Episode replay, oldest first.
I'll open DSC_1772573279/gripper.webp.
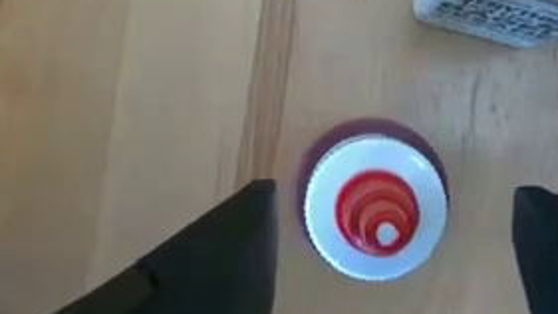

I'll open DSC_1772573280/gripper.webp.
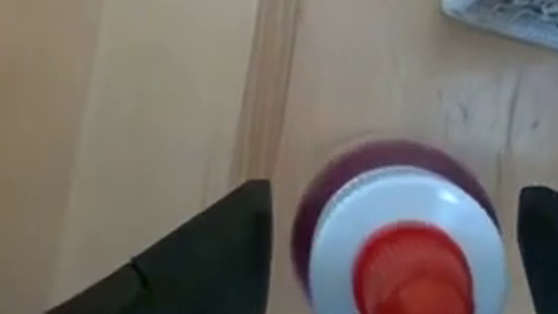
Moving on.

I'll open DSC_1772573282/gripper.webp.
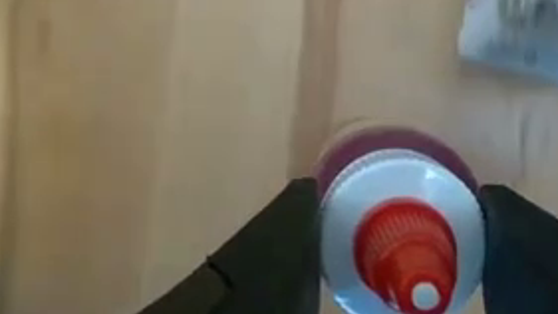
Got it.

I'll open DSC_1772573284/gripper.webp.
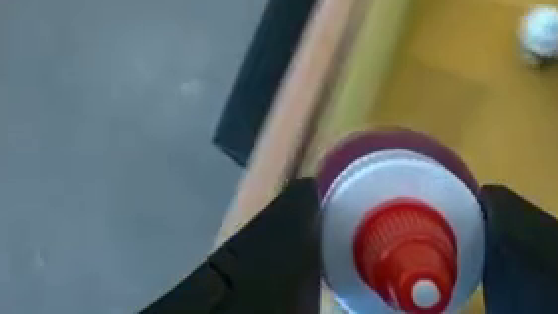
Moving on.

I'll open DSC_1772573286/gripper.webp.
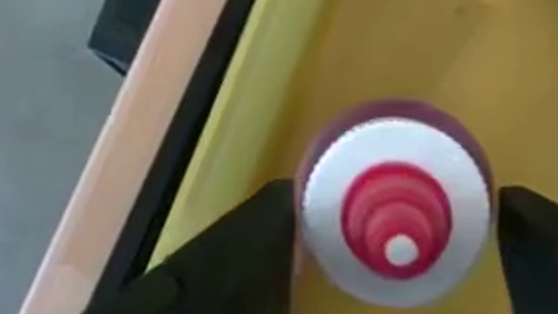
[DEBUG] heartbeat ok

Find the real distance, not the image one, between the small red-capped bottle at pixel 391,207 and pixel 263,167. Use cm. 10.4 cm
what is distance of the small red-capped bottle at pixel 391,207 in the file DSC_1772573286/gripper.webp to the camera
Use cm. 8.8 cm
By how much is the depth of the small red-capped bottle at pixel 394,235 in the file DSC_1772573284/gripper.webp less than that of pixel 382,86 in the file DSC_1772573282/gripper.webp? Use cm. 11.8 cm
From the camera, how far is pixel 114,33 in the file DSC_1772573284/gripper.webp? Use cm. 131.1 cm
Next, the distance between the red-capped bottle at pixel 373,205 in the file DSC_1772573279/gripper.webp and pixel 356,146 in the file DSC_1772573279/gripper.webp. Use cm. 1.3 cm
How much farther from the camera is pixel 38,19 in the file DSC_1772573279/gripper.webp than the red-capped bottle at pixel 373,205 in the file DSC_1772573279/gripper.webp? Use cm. 10.7 cm
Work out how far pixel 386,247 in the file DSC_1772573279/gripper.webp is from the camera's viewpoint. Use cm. 11.6 cm
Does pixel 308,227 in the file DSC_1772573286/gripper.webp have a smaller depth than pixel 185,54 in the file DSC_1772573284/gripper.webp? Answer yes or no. yes
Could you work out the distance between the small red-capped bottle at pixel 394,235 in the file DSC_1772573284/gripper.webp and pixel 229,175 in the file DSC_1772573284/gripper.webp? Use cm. 111.4 cm
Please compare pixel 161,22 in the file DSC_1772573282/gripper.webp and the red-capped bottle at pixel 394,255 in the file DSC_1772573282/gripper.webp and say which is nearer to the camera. the red-capped bottle at pixel 394,255 in the file DSC_1772573282/gripper.webp
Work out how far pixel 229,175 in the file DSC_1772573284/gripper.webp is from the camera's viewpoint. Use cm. 120.1 cm
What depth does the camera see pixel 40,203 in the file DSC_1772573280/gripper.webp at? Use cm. 19.0 cm
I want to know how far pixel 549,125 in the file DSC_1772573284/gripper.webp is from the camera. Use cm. 27.3 cm
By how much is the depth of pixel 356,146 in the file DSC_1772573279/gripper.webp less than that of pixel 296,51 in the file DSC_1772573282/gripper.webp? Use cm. 9.1 cm
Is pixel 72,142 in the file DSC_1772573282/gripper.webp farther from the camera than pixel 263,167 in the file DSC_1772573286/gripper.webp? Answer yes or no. yes
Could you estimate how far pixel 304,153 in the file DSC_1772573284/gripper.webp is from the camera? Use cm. 30.3 cm
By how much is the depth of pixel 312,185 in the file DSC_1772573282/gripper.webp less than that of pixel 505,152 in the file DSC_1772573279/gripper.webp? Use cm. 10.5 cm
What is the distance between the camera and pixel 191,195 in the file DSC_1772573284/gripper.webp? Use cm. 122.1 cm
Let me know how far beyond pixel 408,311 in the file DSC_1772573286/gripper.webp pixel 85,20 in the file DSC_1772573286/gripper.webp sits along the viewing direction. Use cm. 86.4 cm
